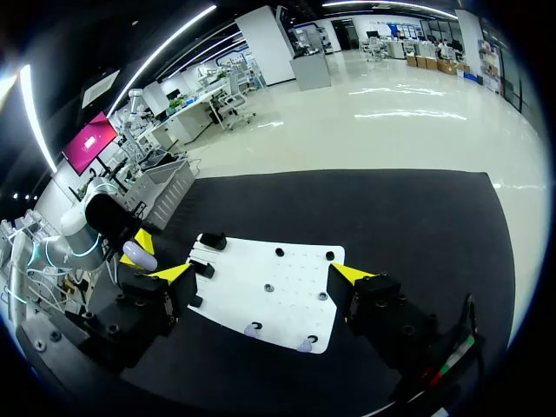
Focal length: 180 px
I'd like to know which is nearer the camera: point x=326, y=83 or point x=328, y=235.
point x=328, y=235

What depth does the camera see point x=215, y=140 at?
10.1 ft

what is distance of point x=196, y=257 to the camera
1.1 ft

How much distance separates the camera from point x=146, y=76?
11.4 ft

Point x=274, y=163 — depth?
6.2 ft

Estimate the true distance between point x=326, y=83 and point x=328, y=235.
13.3 ft

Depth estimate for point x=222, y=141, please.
9.6 ft

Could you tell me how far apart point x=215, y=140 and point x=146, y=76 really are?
11.9 ft

